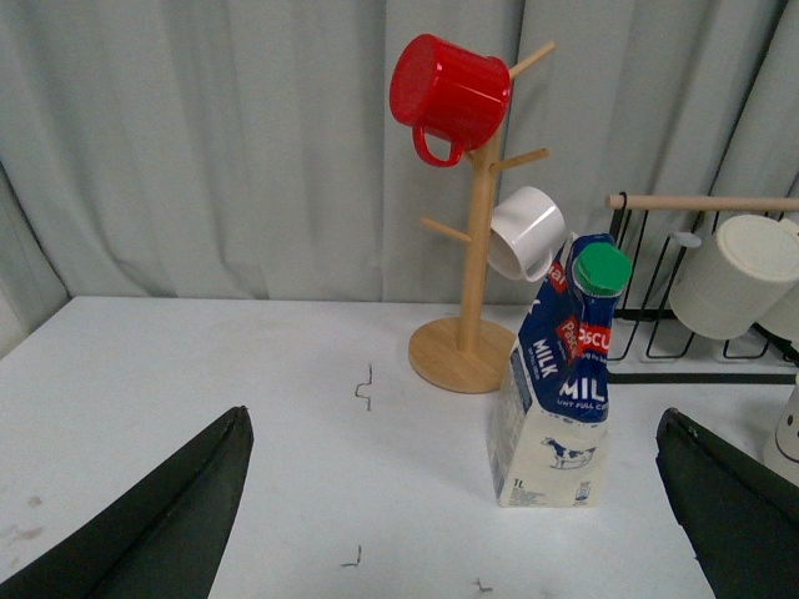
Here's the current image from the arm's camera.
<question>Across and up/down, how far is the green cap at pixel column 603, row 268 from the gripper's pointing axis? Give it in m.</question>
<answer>Right 0.109 m / down 0.055 m.</answer>
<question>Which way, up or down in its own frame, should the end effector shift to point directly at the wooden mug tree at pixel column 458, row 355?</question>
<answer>Down.</answer>
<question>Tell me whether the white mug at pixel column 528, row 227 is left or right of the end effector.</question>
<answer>Right.</answer>
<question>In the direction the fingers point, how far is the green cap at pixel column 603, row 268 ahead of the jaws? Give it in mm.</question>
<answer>Approximately 181 mm.</answer>
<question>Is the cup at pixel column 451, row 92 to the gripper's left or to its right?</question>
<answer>Right.</answer>
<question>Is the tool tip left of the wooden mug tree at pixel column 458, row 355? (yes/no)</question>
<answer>Yes.</answer>
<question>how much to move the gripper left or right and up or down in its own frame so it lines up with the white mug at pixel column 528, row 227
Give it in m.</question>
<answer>Right 0.112 m / down 0.099 m.</answer>
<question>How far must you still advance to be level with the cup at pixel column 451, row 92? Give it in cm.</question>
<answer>Approximately 30.4 cm.</answer>
